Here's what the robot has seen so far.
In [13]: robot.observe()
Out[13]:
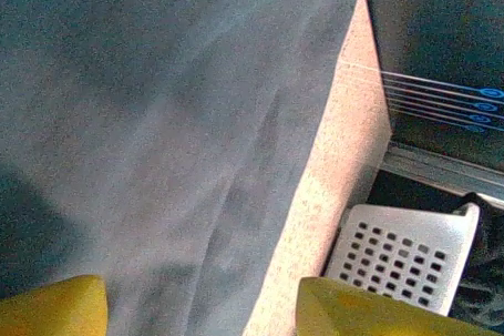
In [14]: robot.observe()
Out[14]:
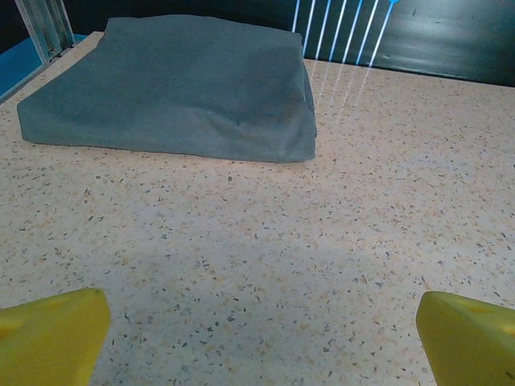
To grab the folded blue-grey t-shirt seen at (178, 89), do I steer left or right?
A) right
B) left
B

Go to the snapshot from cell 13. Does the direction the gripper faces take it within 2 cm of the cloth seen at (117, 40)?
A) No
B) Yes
A

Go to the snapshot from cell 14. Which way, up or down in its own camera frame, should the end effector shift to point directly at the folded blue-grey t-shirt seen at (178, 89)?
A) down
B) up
B

